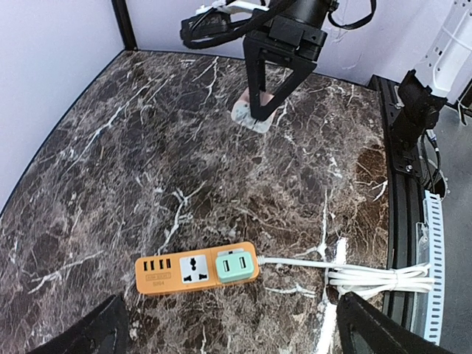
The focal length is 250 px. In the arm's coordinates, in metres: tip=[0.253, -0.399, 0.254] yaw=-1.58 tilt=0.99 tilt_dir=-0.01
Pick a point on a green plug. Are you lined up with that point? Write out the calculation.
Green plug: at (234, 267)
Where the gripper would land if it went straight down: (236, 319)
Gap right in the image ≈ -0.001 m
Gap up in the image ≈ 0.055 m
Image right, in the arm's axes = (cos(yaw), sin(yaw)) = (cos(-1.58), sin(-1.58)) = (-0.009, -1.000)
Image up, in the arm's axes = (-sin(yaw), cos(yaw)) = (1.000, -0.009)
Move = gap right × image right + gap up × image up = -0.001 × (-0.009, -1.000) + 0.055 × (1.000, -0.009) = (0.055, 0.001) m
Target = tip + move = (0.253, -0.399) + (0.055, 0.001) = (0.308, -0.398) m
Length of the move = √(0.055² + 0.001²) = 0.055 m
Lined up (within 0.02 m)? 0.055 ≥ 0.02, so no
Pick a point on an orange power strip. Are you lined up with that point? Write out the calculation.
Orange power strip: at (189, 271)
Where the gripper would land if it went straight down: (236, 319)
Gap right in the image ≈ -0.059 m
Gap up in the image ≈ 0.059 m
Image right, in the arm's axes = (cos(yaw), sin(yaw)) = (cos(-1.58), sin(-1.58)) = (-0.009, -1.000)
Image up, in the arm's axes = (-sin(yaw), cos(yaw)) = (1.000, -0.009)
Move = gap right × image right + gap up × image up = -0.059 × (-0.009, -1.000) + 0.059 × (1.000, -0.009) = (0.060, 0.058) m
Target = tip + move = (0.253, -0.399) + (0.060, 0.058) = (0.313, -0.341) m
Length of the move = √(0.060² + 0.058²) = 0.083 m
Lined up (within 0.02 m)? 0.083 ≥ 0.02, so no
